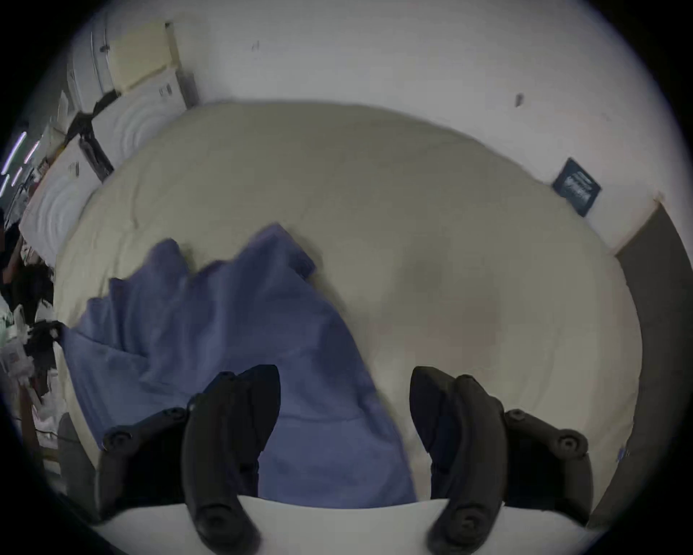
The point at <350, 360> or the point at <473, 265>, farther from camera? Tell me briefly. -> The point at <473, 265>, I'd say.
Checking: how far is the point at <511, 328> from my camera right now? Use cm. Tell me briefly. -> I'd estimate 15.9 cm.
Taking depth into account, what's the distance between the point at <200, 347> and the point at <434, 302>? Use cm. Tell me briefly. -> approx 21.6 cm
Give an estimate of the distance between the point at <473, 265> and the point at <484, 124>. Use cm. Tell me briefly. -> About 55.5 cm.
